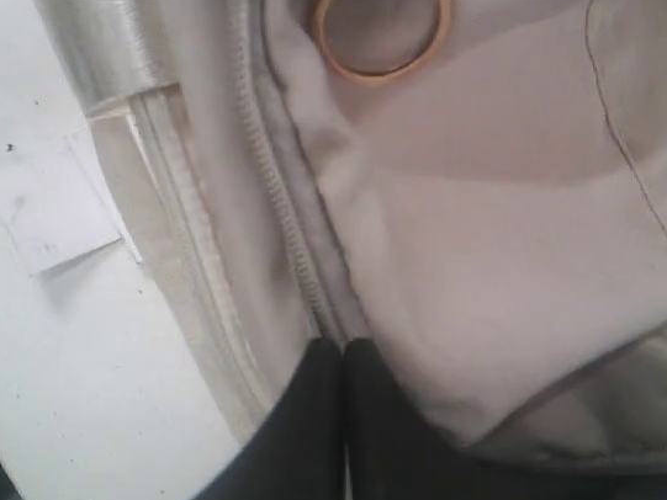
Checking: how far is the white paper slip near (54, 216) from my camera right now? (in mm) Roughly 285 mm.
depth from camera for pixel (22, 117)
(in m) Roughly 0.279 m.
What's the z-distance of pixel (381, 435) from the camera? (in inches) Roughly 3.3 in.
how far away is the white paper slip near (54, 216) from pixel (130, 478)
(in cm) Roughly 13.1 cm.
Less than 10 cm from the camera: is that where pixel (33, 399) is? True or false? False.
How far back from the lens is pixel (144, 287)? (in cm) Roughly 29.3 cm.
